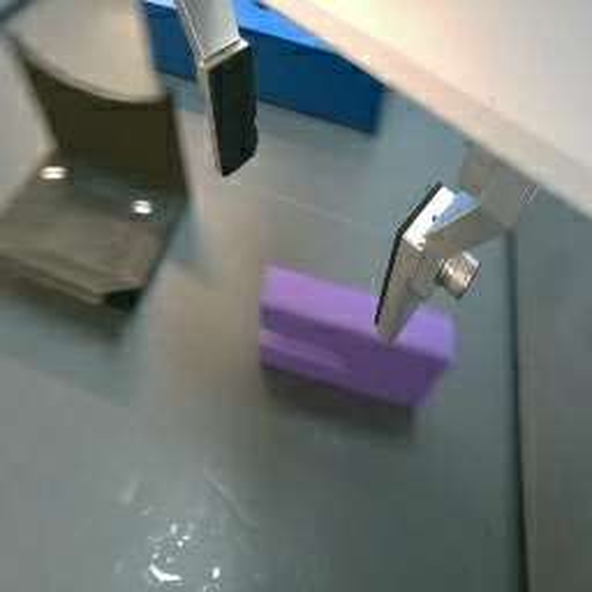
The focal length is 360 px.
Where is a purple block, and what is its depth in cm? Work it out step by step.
Location: (320, 329)
Edges: (262, 314), (446, 367)
Size in the image = √((446 − 262)² + (367 − 314)²) = 191 px
Real size ≈ 9.7 cm
Depth = focal length × real size / size in the image = 360 × 9.7 / 191 = 18.3 cm
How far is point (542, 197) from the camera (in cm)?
27.8
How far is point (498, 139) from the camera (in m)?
0.065
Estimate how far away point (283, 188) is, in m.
0.297
